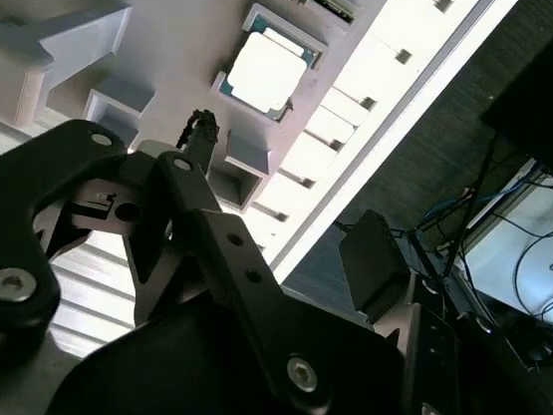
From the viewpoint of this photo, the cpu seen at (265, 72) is 26.0 cm away.
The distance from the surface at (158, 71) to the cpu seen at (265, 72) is 7.5 cm.
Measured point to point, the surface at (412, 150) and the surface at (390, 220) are 27.0 cm apart.
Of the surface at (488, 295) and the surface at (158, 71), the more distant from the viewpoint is the surface at (488, 295).
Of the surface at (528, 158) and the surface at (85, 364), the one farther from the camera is the surface at (528, 158).
